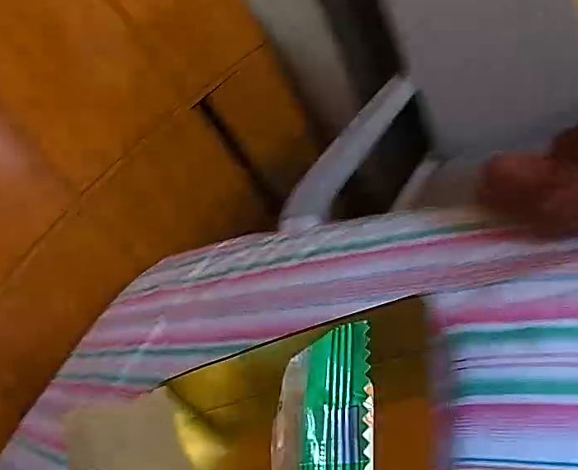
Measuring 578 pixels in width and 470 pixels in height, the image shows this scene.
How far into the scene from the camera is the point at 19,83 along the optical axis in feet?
3.024

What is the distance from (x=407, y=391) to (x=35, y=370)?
80.1 cm

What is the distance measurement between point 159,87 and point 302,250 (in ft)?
2.476

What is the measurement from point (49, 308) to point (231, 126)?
2.080 feet

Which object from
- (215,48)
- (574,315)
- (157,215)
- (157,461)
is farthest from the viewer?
(215,48)

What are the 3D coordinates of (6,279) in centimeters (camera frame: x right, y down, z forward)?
(-54.1, 5.7, 86.7)

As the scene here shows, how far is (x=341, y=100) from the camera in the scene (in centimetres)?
147.8

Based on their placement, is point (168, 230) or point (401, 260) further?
point (168, 230)

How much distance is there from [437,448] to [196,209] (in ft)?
3.232

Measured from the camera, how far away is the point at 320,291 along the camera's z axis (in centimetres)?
50.6

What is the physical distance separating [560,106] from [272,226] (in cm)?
79.5

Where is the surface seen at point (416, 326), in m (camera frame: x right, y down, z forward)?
(0.089, 0.063, 0.344)

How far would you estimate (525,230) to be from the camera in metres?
0.399

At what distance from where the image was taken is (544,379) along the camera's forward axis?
27.8 cm

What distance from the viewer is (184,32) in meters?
1.226

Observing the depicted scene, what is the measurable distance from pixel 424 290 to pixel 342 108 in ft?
3.816

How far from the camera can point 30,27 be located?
3.091 ft

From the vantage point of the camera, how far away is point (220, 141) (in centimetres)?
127.0

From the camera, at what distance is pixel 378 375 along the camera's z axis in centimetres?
36.6

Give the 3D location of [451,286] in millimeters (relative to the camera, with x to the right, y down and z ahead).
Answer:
(132, 39, 400)

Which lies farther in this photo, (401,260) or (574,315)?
(401,260)

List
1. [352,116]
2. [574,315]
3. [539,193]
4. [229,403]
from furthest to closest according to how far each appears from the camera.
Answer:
1. [352,116]
2. [229,403]
3. [539,193]
4. [574,315]

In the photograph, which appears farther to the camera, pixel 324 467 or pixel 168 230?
pixel 168 230
